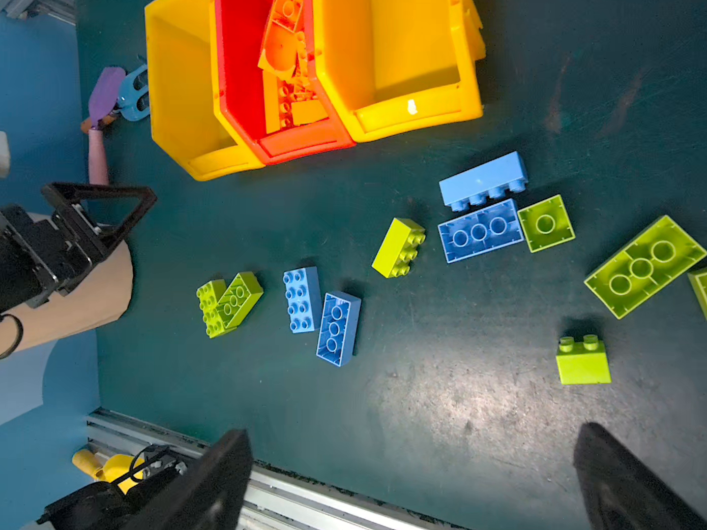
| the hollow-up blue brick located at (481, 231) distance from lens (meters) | 0.284 |
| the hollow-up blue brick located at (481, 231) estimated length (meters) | 0.064 |
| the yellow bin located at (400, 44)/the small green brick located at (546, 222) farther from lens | yellow bin |
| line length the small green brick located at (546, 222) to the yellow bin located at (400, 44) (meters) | 0.206 |
